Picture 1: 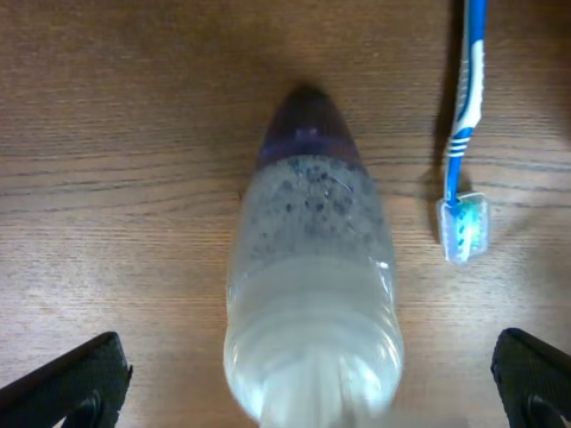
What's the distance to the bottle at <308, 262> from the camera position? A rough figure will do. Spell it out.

eighty-six millimetres

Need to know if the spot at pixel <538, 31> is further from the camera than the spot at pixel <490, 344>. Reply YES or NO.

NO

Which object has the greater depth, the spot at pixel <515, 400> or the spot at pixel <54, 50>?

the spot at pixel <54, 50>

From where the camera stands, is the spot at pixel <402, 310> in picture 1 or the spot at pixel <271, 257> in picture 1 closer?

the spot at pixel <271, 257> in picture 1

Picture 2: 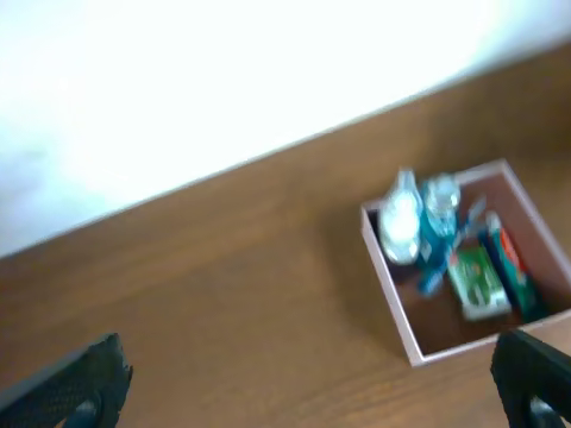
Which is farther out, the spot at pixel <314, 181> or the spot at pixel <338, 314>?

the spot at pixel <314, 181>

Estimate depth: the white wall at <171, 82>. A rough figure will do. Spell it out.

four hundred ninety-five millimetres

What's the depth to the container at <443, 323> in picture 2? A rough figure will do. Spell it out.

four hundred ninety millimetres

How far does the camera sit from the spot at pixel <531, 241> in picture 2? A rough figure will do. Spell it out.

four hundred sixty-two millimetres

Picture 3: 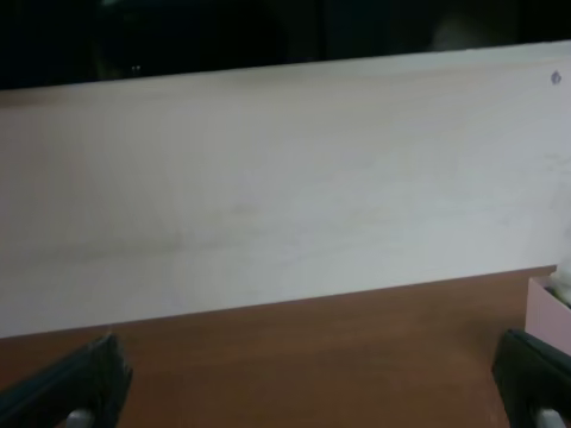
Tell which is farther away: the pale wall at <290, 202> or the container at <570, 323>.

the pale wall

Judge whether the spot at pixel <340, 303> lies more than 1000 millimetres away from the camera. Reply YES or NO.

NO

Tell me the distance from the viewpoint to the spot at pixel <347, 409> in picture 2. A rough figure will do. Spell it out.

four hundred seventy-two millimetres

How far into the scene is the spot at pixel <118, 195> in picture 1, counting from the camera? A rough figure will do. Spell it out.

two hundred ten millimetres

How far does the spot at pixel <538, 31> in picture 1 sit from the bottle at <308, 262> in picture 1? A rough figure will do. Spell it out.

one hundred sixty millimetres

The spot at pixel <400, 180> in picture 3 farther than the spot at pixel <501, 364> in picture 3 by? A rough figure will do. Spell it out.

five hundred forty-two millimetres

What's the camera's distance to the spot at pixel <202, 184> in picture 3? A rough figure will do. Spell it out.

six hundred twenty-eight millimetres

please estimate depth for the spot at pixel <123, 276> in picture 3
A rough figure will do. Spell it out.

six hundred sixty-four millimetres

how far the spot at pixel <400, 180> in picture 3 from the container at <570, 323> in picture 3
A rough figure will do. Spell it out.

three hundred twenty-three millimetres

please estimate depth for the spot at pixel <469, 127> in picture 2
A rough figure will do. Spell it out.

six hundred fifteen millimetres

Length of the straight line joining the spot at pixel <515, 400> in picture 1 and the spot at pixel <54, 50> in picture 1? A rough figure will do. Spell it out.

two hundred seventeen millimetres

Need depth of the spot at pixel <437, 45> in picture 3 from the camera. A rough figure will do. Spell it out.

five hundred eighty-three millimetres

